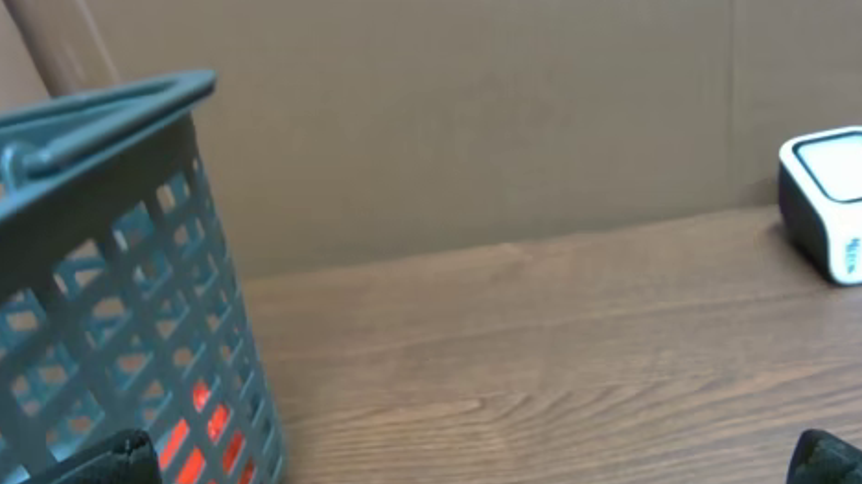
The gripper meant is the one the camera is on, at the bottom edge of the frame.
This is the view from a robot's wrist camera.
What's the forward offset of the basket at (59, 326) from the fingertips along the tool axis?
10.6 cm.

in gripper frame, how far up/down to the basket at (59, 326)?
4.4 cm down.

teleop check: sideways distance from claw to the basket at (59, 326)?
14.2 cm to the left.

